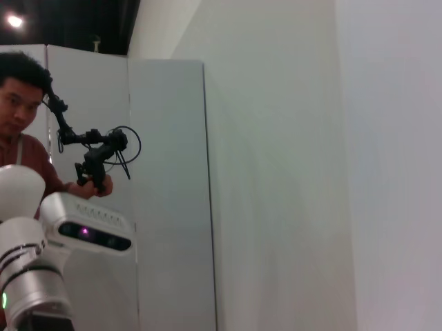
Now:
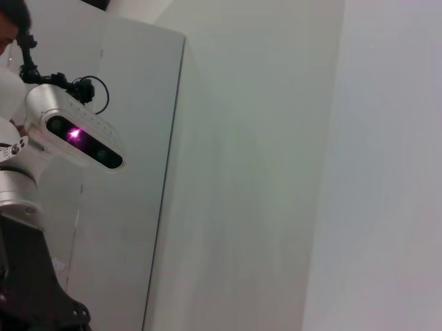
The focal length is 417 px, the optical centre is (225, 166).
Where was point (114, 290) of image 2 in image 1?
[185, 318]
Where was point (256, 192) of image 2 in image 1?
[296, 204]
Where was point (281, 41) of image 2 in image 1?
[290, 54]
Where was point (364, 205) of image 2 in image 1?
[394, 212]
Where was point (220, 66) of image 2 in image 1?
[239, 87]
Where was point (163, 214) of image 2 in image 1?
[216, 237]
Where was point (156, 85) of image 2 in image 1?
[185, 116]
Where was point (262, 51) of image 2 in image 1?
[275, 66]
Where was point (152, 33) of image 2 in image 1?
[171, 68]
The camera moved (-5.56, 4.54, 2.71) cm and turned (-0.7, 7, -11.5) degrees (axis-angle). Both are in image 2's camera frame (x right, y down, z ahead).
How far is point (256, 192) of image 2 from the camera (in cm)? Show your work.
Same point in image 1: (296, 204)
Lens distortion: small
Corrected for the turn = (296, 204) rotated by (0.7, -7, 11.5) degrees = (236, 207)
Shift in x = 236 - 256 = -20 px
Pixels from centre = 236 - 225 = 11 px
Depth = (focal length * move right - pixels from centre * move ahead) / shift = (417 * (-5.56) - 11 * 2.71) / (-20) = (-2318.52 - 29.81) / (-20) = -2348.33 / (-20) = 117.4 cm
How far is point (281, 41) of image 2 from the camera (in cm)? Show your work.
Same point in image 1: (290, 54)
Lens distortion: small
Corrected for the turn = (290, 54) rotated by (0.7, -7, 11.5) degrees = (260, 60)
Shift in x = 260 - 281 = -21 px
Pixels from centre = 260 - 225 = 35 px
Depth = (focal length * move right - pixels from centre * move ahead) / shift = (417 * (-5.56) - 35 * 2.71) / (-21) = (-2318.52 - 94.85) / (-21) = -2413.37 / (-21) = 114.9 cm
